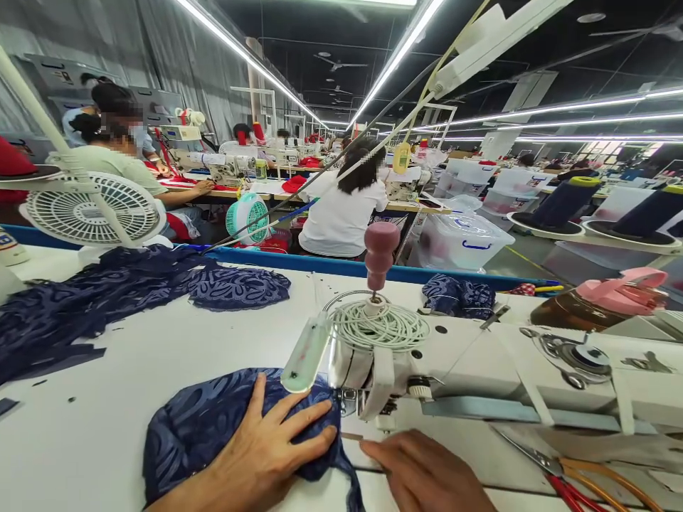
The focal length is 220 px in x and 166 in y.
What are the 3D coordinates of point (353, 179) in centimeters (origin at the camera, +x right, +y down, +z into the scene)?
(4.8, -41.8, 91.9)

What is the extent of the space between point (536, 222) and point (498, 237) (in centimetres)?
109.6

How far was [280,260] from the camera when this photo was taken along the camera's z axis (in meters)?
0.714

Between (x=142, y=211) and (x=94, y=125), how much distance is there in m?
0.951

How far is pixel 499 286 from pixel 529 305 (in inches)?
3.88

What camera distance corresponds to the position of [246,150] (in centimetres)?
139.1

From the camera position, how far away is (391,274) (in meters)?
0.674

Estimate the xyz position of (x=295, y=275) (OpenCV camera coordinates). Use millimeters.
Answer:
(-119, 67, 568)

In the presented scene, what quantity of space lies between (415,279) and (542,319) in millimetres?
296

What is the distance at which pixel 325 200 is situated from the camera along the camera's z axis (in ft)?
3.279

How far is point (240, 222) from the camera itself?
1.003 m

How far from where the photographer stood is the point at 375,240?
124 mm

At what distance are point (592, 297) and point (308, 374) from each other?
1.783 feet

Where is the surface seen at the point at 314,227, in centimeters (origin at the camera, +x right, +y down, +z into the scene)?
(-13.4, -18.2, 107.6)

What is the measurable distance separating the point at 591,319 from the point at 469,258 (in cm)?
108.6

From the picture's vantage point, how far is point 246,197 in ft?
3.464

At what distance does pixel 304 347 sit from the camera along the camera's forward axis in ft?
0.662

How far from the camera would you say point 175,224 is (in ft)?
4.142
